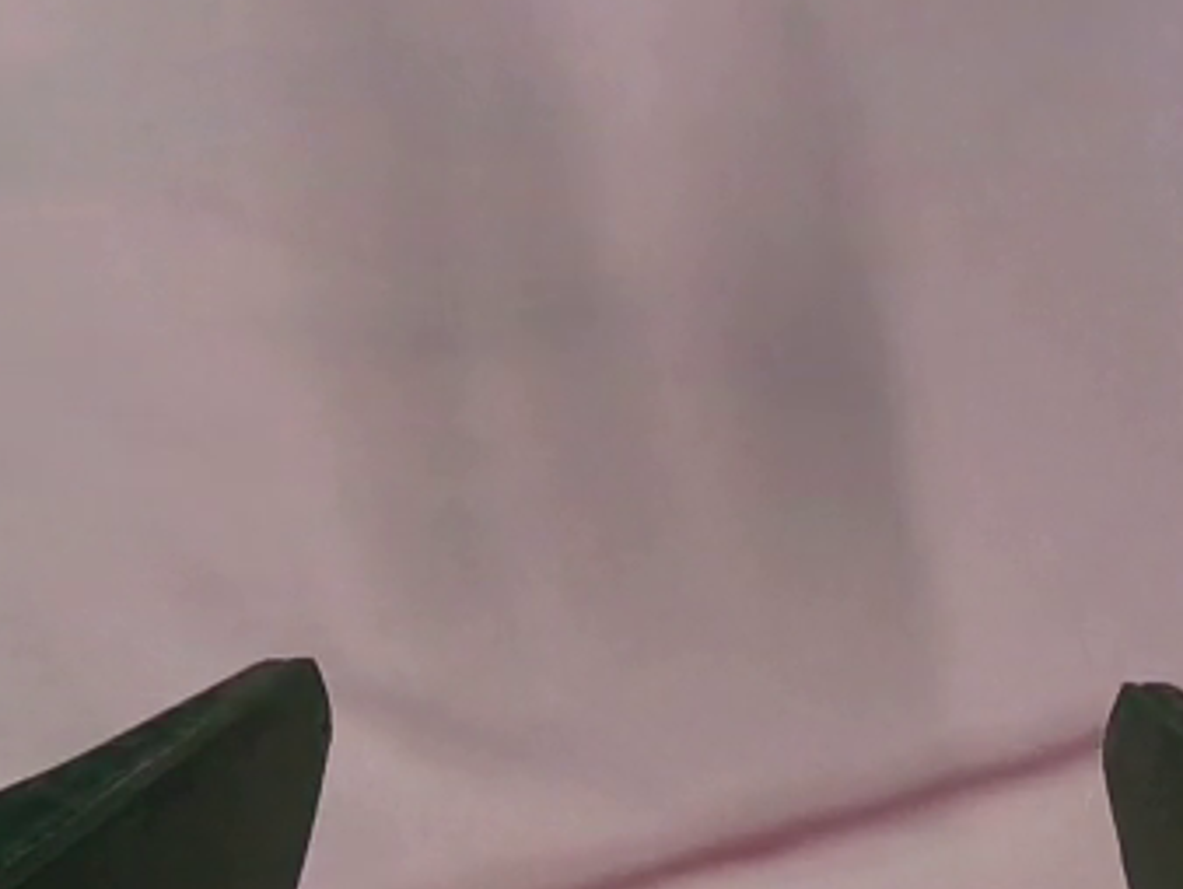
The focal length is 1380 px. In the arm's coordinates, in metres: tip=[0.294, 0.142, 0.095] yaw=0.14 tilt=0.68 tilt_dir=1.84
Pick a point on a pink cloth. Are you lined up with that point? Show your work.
Pink cloth: at (771, 253)
Spot straight below the gripper: (767, 563)
Offset right in the image ≈ 0.001 m
Offset up in the image ≈ 0.050 m
Image right, in the arm's axes = (cos(yaw), sin(yaw)) = (cos(0.14), sin(0.14)) = (0.990, 0.140)
Image up, in the arm's axes = (-sin(yaw), cos(yaw)) = (-0.140, 0.990)
Move = offset right × image right + offset up × image up = 0.001 × (0.990, 0.140) + 0.050 × (-0.140, 0.990) = (-0.006, 0.050) m
New position = tip + move = (0.294, 0.142) + (-0.006, 0.050) = (0.288, 0.192) m
Length of the move = √((-0.006)² + 0.050²) = 0.050 m
Lined up (within 0.02 m)? 0.050 ≥ 0.02, so no
